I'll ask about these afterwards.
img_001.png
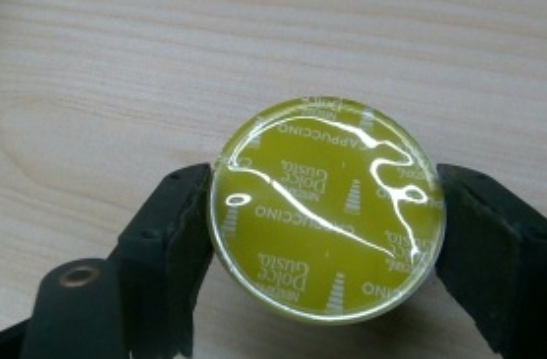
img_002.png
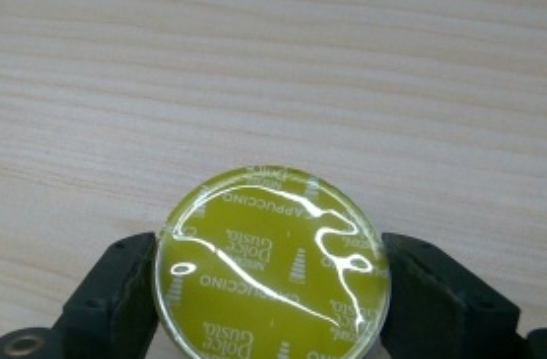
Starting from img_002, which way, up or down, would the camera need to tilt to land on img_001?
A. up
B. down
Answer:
B
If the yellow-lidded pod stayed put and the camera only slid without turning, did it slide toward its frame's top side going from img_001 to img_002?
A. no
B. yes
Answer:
B
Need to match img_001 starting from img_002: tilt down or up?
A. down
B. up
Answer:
A
